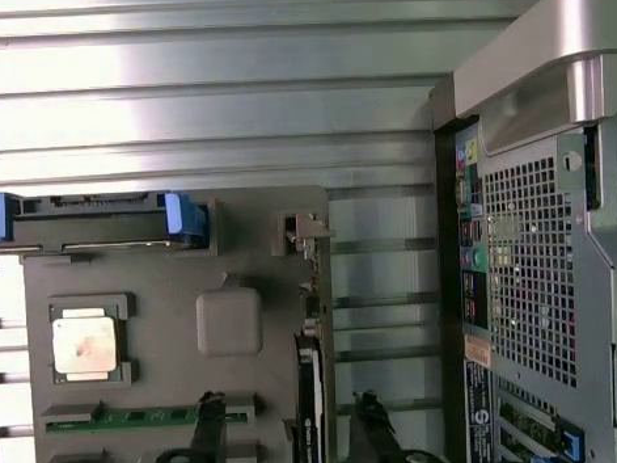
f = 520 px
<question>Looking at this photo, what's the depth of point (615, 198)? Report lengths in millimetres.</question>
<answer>239 millimetres</answer>
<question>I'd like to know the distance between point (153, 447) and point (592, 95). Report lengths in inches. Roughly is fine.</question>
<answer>13 inches</answer>
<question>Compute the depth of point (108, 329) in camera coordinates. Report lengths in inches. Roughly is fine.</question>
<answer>13 inches</answer>
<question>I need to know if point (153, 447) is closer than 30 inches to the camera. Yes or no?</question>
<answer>Yes</answer>
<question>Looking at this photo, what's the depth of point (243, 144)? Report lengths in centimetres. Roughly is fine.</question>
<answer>37 centimetres</answer>
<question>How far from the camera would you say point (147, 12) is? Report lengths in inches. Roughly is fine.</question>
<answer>15 inches</answer>
